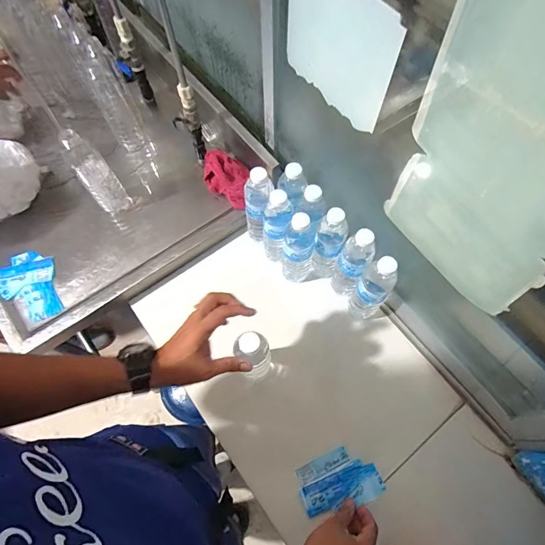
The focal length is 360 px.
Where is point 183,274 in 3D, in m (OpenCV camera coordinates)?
(-0.191, 0.005, 0.796)

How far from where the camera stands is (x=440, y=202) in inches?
19.58

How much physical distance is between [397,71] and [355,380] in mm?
616

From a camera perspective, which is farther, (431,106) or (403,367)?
(403,367)

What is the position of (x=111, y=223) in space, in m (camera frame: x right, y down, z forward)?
(-0.345, -0.105, 0.802)

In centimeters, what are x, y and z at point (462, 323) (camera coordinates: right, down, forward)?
(38.0, 10.2, 70.1)

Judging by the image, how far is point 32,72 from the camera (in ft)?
3.073

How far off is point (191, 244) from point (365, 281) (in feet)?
1.218

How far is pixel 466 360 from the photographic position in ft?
2.234

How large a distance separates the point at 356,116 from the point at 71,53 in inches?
26.25

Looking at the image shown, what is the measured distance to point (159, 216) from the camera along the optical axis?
2.698 ft

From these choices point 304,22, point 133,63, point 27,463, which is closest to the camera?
point 27,463

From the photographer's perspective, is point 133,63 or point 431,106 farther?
point 133,63

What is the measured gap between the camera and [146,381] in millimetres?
491

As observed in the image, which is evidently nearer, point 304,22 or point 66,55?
point 304,22

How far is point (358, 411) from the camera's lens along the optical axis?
0.691 m

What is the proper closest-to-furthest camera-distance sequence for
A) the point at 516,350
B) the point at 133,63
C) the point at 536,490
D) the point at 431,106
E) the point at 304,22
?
the point at 431,106 → the point at 304,22 → the point at 536,490 → the point at 516,350 → the point at 133,63

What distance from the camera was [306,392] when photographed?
2.322 feet

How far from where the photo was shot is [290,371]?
0.716m

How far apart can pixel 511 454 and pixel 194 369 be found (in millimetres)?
591

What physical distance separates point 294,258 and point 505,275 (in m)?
0.346

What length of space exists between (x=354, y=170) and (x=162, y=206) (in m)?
0.428

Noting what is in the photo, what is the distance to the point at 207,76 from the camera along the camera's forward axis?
926 mm
